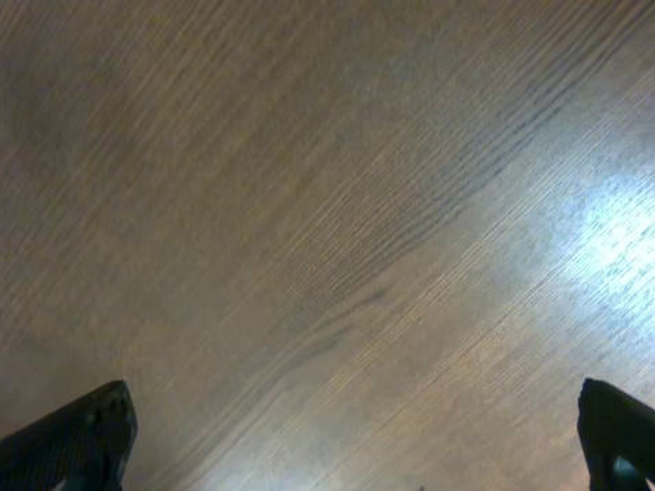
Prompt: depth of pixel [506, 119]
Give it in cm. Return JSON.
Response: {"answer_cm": 26.0}

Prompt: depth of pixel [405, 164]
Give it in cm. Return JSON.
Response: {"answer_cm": 27.0}

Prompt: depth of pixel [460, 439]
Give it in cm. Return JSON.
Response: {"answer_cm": 32.5}

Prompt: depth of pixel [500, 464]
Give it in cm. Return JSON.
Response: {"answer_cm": 33.0}

